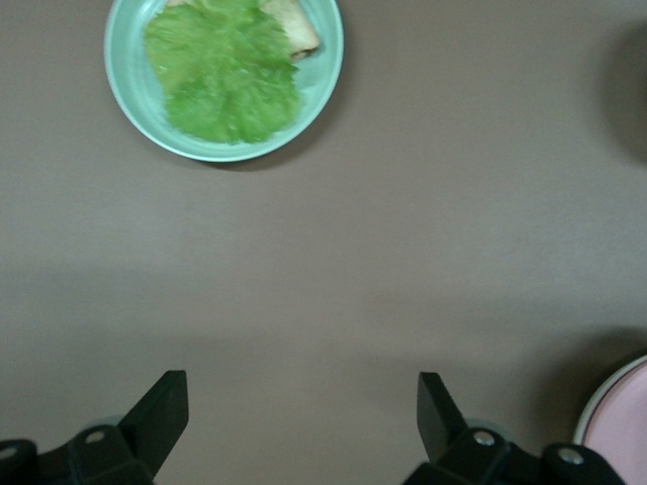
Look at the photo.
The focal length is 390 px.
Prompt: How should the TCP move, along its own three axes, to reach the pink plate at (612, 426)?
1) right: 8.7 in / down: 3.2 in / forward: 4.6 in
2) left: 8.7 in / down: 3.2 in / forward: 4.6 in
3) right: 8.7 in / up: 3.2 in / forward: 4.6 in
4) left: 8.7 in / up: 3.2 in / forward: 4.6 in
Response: 1

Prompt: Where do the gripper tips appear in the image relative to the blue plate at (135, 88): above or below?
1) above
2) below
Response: 2

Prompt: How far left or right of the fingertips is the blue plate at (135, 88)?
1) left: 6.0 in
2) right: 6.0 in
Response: 1

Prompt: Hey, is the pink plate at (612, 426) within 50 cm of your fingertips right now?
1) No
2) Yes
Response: 2

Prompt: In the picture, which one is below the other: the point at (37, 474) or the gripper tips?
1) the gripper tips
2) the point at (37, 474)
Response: 2

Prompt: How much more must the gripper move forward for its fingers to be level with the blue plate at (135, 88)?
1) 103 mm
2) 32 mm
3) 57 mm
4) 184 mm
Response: 4

